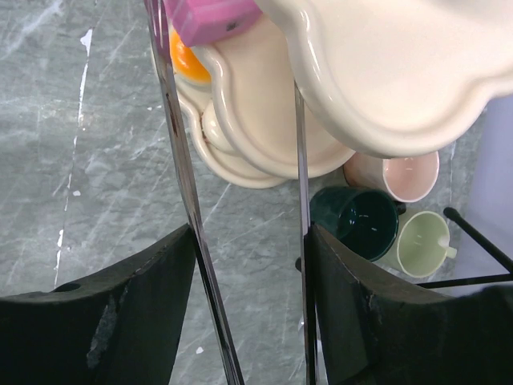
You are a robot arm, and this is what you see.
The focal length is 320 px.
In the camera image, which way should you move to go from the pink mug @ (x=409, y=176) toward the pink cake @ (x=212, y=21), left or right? left
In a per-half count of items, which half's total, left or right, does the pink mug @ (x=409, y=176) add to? right
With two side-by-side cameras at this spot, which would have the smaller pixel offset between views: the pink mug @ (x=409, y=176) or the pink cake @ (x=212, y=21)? the pink mug
